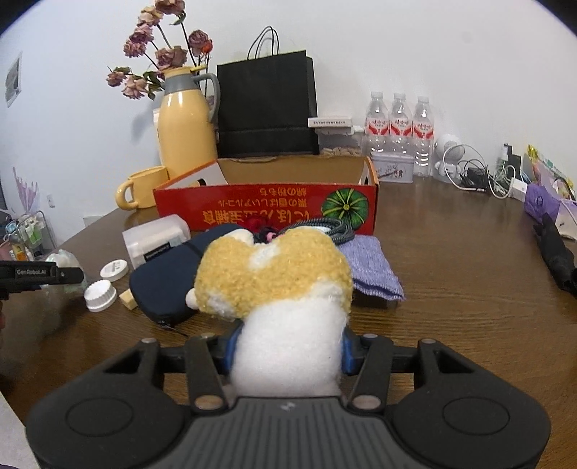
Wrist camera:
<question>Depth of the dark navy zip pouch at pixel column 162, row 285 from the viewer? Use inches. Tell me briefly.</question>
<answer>8.6 inches.</answer>
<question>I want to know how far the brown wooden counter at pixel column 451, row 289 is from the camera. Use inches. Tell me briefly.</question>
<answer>9.4 inches.</answer>
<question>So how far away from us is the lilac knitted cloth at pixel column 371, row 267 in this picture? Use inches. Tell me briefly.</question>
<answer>Around 9.0 inches.</answer>
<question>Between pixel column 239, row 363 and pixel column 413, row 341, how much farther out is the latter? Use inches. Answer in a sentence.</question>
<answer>Pixel column 413, row 341 is 3.6 inches farther back.</answer>
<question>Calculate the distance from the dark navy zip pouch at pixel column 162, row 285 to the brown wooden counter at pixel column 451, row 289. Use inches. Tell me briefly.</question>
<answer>About 11.0 inches, straight-line.</answer>
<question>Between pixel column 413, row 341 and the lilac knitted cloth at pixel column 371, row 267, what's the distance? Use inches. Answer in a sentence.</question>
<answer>The distance is about 2.9 inches.</answer>
